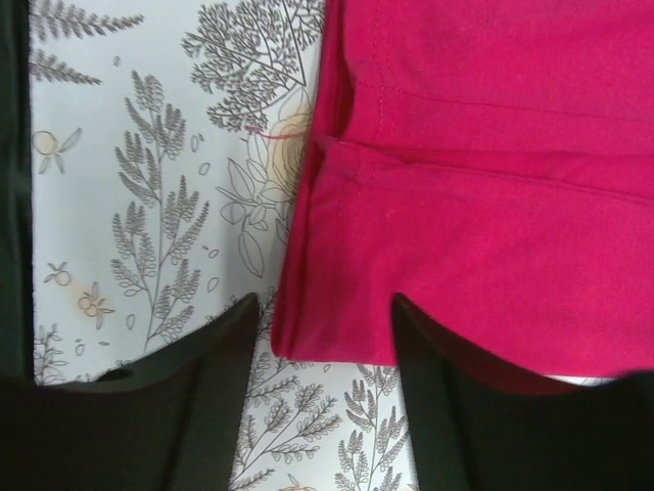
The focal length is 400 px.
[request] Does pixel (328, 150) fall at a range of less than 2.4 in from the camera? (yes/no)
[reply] no
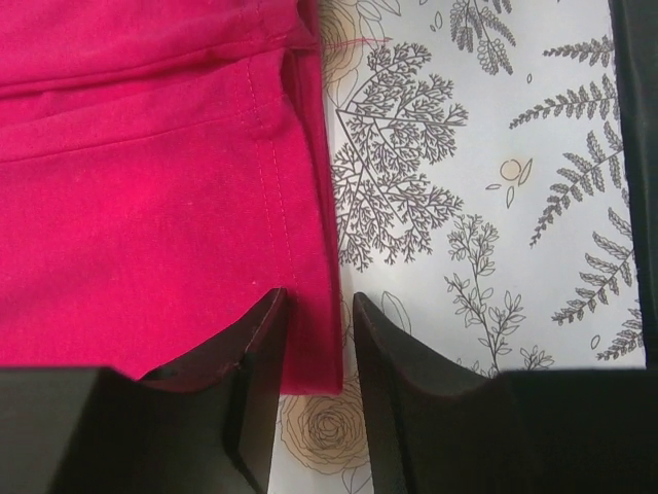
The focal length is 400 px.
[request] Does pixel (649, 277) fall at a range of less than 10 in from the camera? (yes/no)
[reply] yes
